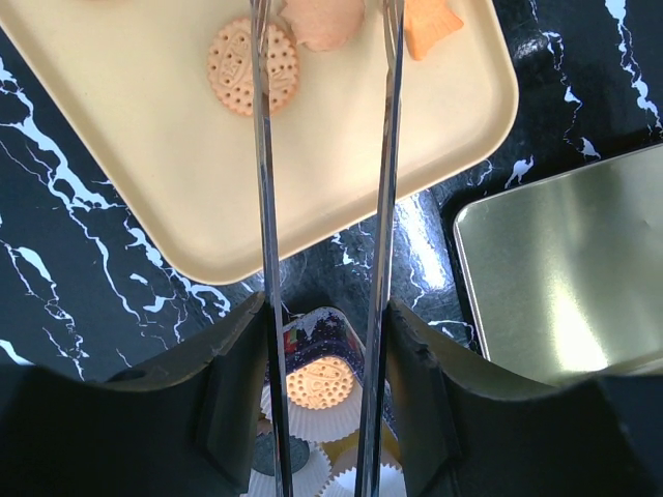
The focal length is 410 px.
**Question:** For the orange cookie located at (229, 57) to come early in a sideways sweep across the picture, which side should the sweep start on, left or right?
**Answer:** Left

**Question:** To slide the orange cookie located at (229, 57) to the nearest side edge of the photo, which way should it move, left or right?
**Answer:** Left

